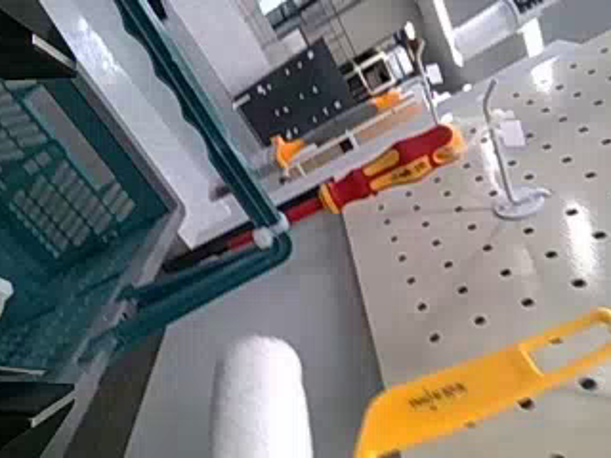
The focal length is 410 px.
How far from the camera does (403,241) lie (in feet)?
1.17

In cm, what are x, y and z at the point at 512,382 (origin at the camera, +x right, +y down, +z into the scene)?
(7.0, 5.2, 14.4)

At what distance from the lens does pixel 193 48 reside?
3866 mm

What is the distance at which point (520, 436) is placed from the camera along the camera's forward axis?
200 mm

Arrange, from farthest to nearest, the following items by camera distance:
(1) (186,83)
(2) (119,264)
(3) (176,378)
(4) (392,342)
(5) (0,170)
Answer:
(3) (176,378), (5) (0,170), (2) (119,264), (4) (392,342), (1) (186,83)

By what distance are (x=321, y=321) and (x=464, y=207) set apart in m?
0.16

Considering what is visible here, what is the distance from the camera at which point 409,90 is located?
442mm

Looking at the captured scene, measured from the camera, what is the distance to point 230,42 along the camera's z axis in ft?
13.55

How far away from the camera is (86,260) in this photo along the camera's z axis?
0.36 m

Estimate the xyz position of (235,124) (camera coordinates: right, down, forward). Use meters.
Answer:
(-0.732, -1.087, 4.277)

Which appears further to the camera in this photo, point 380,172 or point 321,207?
point 321,207

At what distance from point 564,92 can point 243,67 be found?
4.26m

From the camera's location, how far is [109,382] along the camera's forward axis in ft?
1.29

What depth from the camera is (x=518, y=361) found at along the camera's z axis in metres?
0.15

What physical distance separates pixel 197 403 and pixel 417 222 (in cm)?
25.7

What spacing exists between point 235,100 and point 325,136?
4017mm

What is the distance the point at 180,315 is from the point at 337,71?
168.43 inches

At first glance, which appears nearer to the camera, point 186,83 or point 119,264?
point 186,83

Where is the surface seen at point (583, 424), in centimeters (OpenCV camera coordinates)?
(12.4, 8.8, 19.2)

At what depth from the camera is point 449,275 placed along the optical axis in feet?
0.98

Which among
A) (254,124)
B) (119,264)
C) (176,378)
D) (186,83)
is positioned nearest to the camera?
(186,83)

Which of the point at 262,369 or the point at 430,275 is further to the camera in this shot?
the point at 430,275

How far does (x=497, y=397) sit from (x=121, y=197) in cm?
31.5
